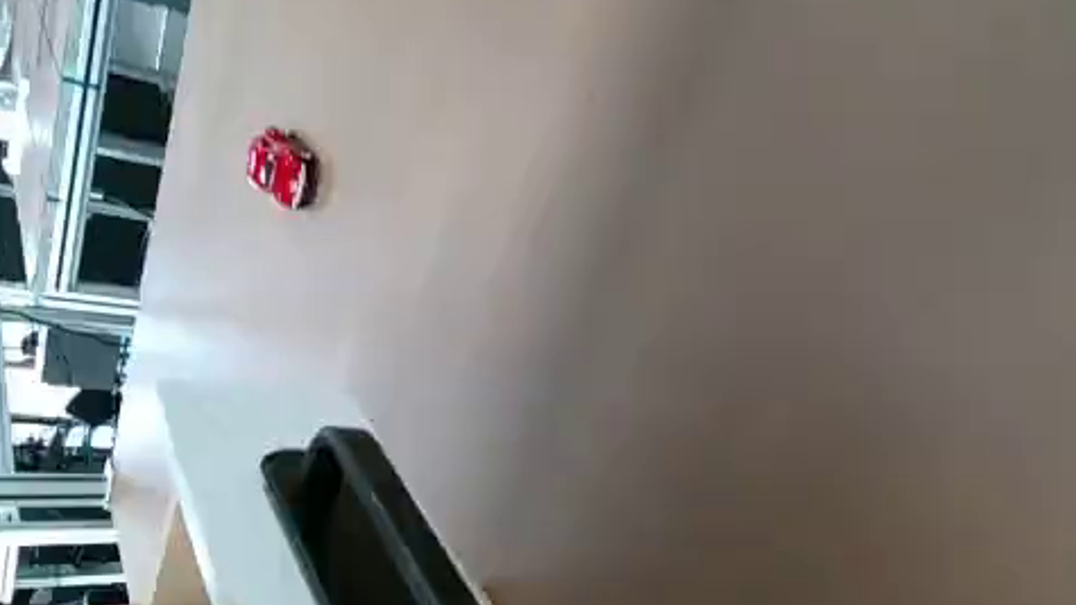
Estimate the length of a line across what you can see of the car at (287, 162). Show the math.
Actual size ≈ 5.0 cm
Edges: (266, 192), (300, 144)
Size in the image = sqrt((300 - 266)^2 + (192 - 144)^2) = 59 px
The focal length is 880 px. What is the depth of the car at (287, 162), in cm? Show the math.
Distance = focal length * actual size / size in the image = 880 * 5.0 / 59 = 74.6 cm
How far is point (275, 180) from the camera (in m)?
0.742
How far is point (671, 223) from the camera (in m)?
0.387
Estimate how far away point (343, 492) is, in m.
0.276
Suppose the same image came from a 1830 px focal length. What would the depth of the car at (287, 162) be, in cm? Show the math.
Distance = focal length * actual size / size in the image = 1830 * 5.0 / 59 = 155.1 cm
